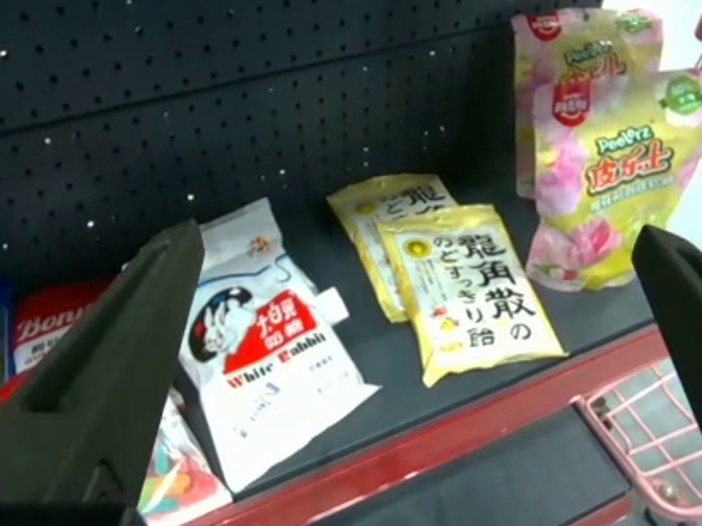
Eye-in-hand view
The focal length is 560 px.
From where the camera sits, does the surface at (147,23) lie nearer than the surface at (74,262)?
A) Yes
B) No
A
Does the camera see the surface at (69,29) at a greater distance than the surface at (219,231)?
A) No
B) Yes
A
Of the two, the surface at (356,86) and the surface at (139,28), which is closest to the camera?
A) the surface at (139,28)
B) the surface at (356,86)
A
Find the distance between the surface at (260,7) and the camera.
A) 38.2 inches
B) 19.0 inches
B
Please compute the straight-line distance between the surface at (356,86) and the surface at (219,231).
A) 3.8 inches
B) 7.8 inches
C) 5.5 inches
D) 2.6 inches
B
